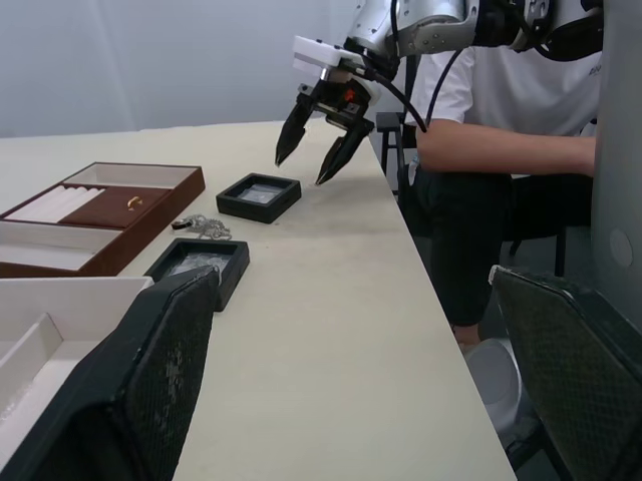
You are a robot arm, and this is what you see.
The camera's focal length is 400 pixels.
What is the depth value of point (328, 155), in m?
0.444 m
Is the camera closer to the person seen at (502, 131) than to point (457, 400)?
no
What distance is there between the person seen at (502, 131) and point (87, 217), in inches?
26.5 in
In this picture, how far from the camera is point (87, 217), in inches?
14.7 in
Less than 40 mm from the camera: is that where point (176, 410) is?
no
